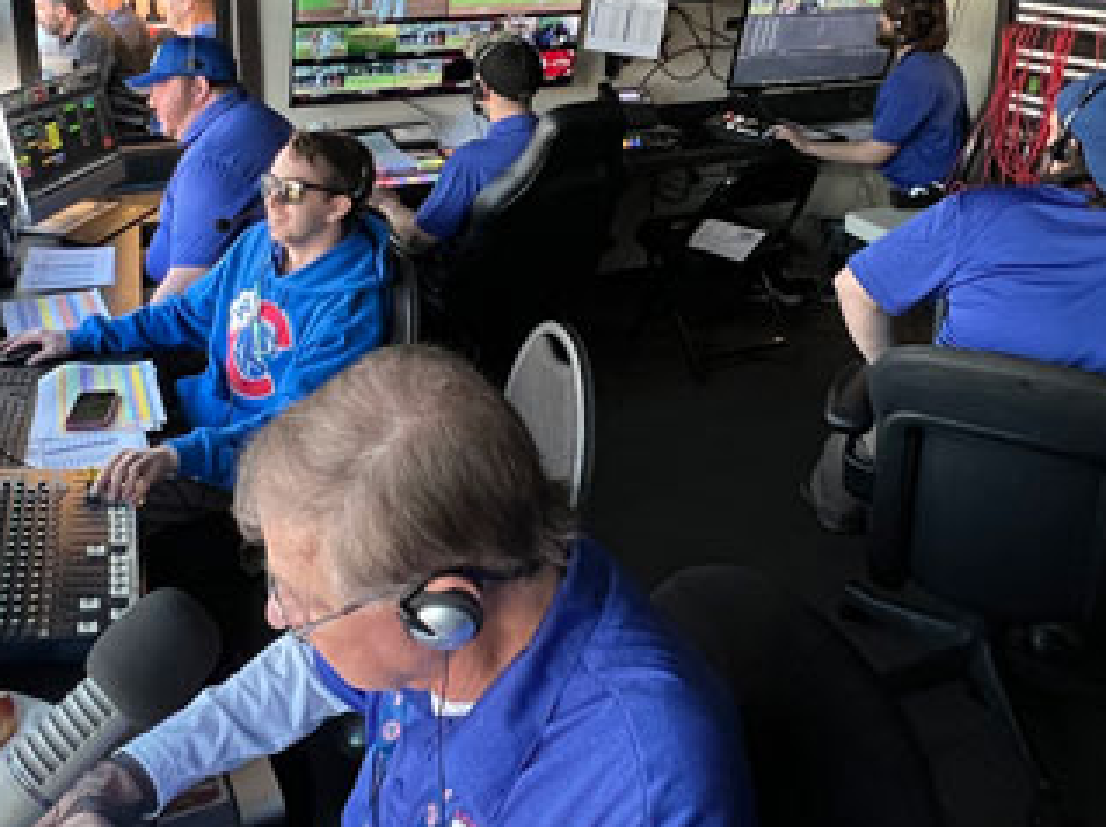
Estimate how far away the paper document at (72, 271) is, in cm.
310.3
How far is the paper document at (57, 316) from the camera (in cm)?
271.1
